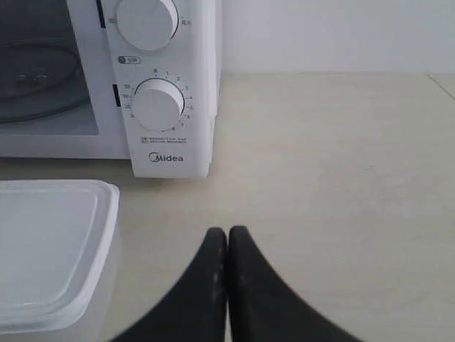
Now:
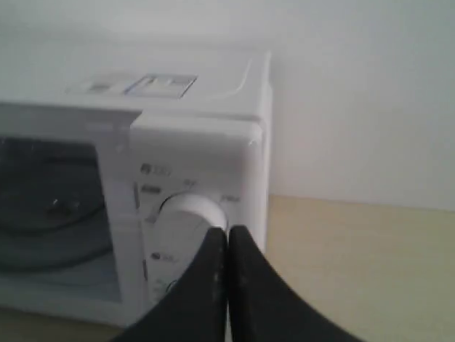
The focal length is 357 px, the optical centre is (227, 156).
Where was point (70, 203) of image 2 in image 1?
[37, 76]
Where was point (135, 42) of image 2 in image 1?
out of view
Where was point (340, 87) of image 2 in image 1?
out of view
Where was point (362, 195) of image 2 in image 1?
[308, 66]
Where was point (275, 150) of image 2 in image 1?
[227, 27]
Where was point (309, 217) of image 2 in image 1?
[262, 88]
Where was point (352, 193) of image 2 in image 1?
[299, 66]
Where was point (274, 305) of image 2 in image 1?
on the gripper
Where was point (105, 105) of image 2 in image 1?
out of view
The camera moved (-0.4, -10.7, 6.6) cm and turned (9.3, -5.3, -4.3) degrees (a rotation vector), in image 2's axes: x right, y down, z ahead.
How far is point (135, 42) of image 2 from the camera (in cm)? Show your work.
Match in image 1: out of view, so can't triangulate
Depth ≈ 51.5 cm
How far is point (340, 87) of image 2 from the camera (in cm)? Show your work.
Match in image 1: out of view, so can't triangulate
Depth ≈ 51.0 cm
